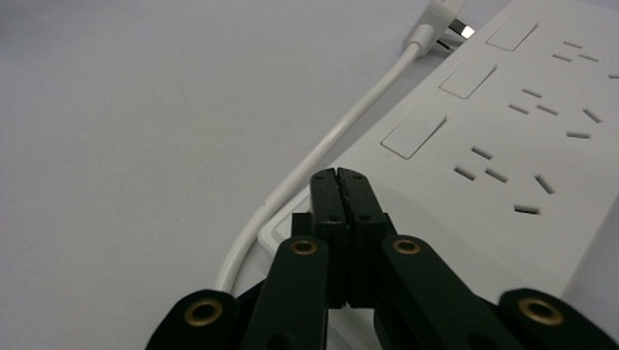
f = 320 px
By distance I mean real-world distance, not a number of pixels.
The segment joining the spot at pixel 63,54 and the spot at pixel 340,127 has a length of 24.5 centimeters.
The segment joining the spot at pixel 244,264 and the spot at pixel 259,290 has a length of 6.8 centimeters.
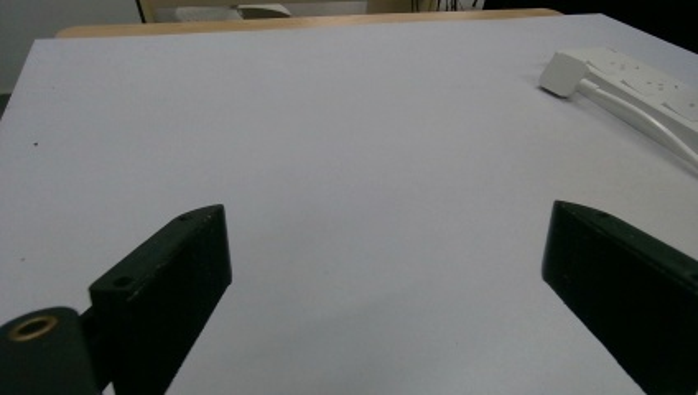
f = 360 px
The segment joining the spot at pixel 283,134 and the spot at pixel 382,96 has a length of 11.1 centimeters.
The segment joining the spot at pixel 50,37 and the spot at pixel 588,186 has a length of 143.1 centimeters.
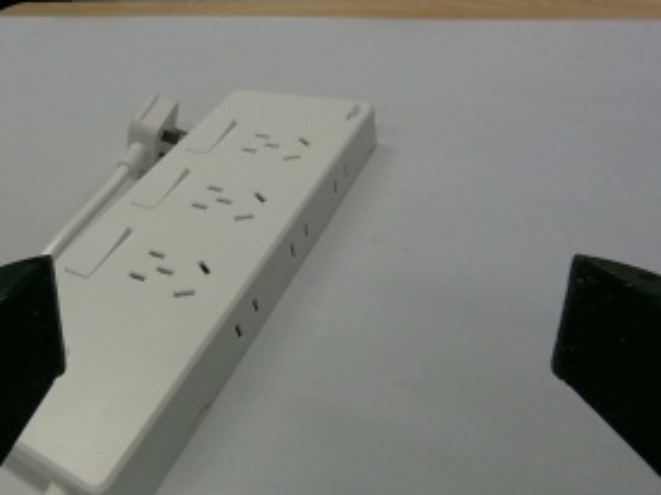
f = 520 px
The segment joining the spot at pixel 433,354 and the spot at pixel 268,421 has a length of 6.2 centimeters.
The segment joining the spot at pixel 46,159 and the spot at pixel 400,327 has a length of 24.9 centimeters.
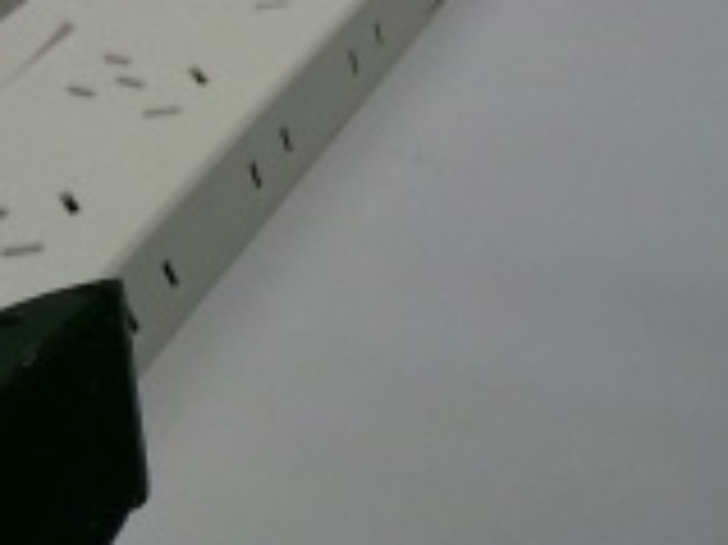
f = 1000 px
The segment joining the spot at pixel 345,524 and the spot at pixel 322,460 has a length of 1.4 centimeters.
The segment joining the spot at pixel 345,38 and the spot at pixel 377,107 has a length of 2.0 centimeters.
